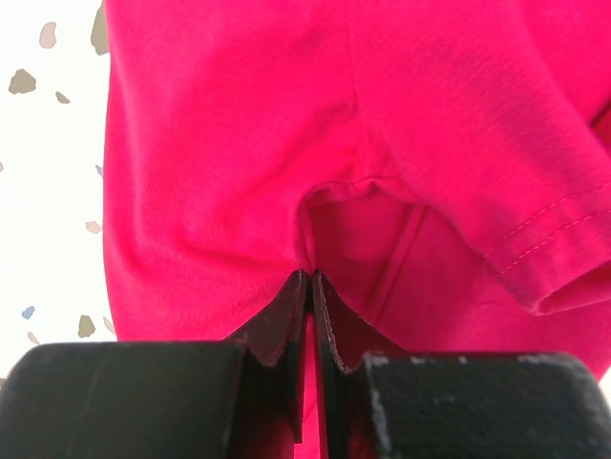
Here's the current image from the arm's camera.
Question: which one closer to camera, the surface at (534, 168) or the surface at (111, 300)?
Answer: surface at (534, 168)

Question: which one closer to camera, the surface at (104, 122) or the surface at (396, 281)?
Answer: surface at (396, 281)

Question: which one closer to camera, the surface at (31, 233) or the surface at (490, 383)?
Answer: surface at (490, 383)

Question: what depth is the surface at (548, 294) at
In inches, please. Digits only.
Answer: 4.2

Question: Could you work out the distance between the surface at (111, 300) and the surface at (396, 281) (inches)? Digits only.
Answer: 5.6

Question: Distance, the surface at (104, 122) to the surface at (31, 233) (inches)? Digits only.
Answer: 3.5

